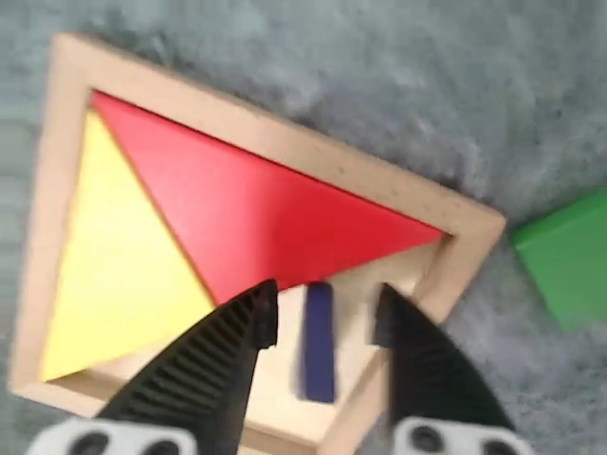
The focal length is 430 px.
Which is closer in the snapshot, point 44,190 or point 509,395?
point 44,190

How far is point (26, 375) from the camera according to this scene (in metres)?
0.14

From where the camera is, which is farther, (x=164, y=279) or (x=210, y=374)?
(x=164, y=279)

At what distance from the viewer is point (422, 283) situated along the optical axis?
0.426 ft

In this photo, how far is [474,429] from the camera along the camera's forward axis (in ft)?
0.25

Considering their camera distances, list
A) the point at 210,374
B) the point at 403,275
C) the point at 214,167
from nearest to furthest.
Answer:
the point at 210,374 → the point at 214,167 → the point at 403,275

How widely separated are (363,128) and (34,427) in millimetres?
169

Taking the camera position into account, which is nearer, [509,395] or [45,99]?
[45,99]

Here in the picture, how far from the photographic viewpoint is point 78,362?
0.14 meters

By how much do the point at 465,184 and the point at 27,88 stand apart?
0.396 ft

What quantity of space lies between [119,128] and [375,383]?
10.8cm

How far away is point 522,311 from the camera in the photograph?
138mm

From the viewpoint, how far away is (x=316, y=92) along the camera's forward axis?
0.366 ft

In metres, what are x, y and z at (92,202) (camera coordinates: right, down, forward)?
(-0.059, -0.007, 0.114)

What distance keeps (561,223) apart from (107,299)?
132 millimetres

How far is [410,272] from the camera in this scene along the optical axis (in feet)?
0.43

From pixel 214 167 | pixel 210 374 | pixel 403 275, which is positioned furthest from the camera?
pixel 403 275

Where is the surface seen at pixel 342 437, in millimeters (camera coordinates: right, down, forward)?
(10, 74, 151)

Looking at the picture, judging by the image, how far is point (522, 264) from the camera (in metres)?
0.13

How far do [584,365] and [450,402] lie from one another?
0.09 m

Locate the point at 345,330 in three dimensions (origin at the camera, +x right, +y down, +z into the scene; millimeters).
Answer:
(11, 34, 142)

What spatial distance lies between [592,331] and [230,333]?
118 millimetres

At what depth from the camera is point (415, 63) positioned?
0.353 feet
